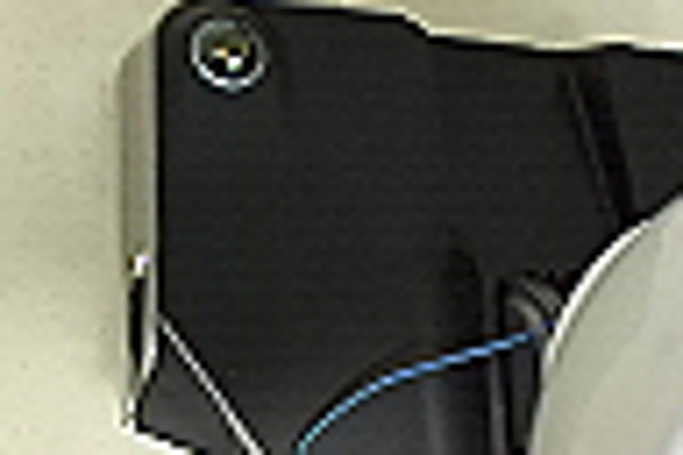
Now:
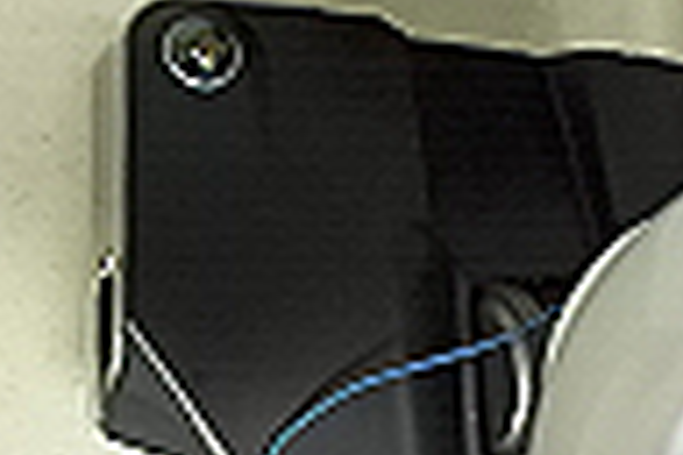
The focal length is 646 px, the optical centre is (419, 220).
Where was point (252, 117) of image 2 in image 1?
[278, 117]
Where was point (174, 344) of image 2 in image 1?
[208, 344]
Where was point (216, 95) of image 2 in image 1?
[243, 96]
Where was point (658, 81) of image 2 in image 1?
[677, 75]
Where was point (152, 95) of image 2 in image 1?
[181, 96]
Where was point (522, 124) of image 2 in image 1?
[543, 119]
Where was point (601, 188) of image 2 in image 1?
[622, 181]
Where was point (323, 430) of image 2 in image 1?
[354, 423]
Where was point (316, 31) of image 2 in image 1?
[338, 31]
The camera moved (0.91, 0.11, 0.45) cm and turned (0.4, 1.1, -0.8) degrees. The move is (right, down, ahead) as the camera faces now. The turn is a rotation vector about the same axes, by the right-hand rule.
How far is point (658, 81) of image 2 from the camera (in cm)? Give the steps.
Match in image 1: (677, 75)
Lens distortion: small
Corrected for the turn = (677, 75) rotated by (-0.4, -1.1, 0.8) degrees = (664, 84)
Shift in x = 664 - 658 = 6 px, too small to triangulate
Estimated depth ~ 67.1 cm
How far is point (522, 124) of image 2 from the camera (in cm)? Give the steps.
Match in image 1: (543, 119)
Lens distortion: small
Corrected for the turn = (543, 119) rotated by (-0.4, -1.1, 0.8) degrees = (531, 126)
Shift in x = 531 - 522 = 9 px, too small to triangulate
Estimated depth ~ 63.0 cm
